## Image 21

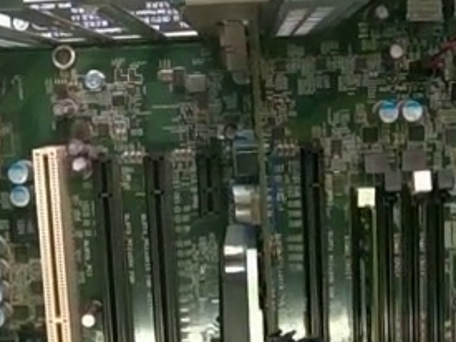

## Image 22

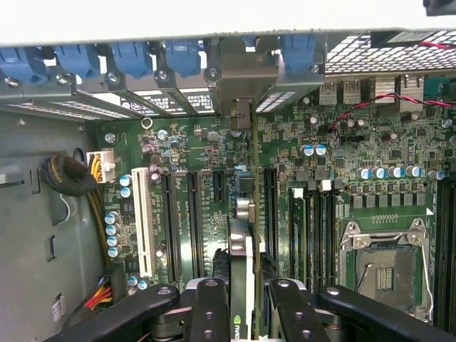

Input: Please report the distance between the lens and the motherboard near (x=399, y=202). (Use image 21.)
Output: about 0.257 meters
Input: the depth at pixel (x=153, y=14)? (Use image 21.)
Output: about 0.183 meters
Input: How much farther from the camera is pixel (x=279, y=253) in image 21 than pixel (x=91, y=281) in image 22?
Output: 0.050 meters
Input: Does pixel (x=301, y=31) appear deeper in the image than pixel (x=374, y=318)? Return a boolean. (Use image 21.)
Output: false
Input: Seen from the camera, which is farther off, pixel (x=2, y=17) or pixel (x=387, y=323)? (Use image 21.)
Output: pixel (x=387, y=323)
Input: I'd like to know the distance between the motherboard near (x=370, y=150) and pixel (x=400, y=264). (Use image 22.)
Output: about 0.100 meters
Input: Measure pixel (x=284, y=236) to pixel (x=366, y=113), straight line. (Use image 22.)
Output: about 0.118 meters
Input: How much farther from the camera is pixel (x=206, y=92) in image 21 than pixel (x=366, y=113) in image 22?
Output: 0.037 meters
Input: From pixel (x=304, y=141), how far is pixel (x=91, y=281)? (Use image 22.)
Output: about 0.199 meters
